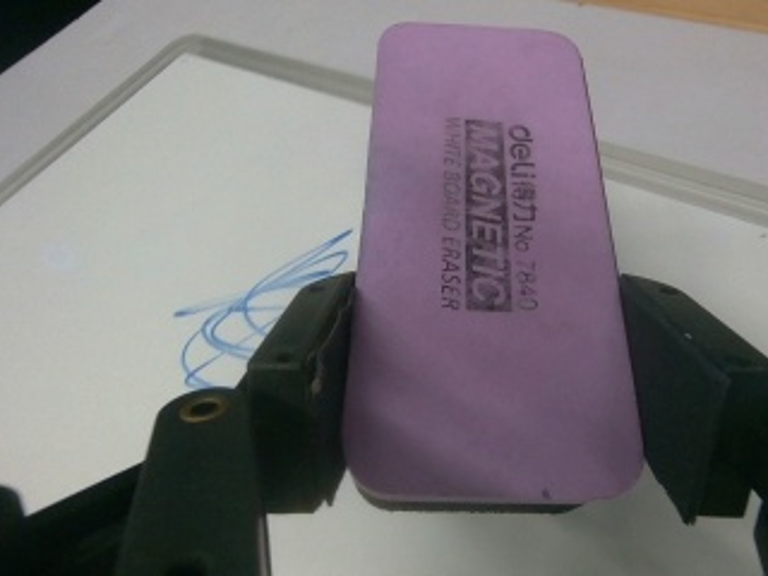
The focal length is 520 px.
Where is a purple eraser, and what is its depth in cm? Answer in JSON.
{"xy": [493, 421], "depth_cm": 8.4}
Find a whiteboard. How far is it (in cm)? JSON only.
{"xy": [159, 231], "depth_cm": 25.4}
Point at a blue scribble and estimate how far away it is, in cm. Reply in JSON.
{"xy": [241, 318], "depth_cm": 21.5}
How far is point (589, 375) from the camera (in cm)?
8.7
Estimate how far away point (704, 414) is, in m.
0.070
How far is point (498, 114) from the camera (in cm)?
11.6
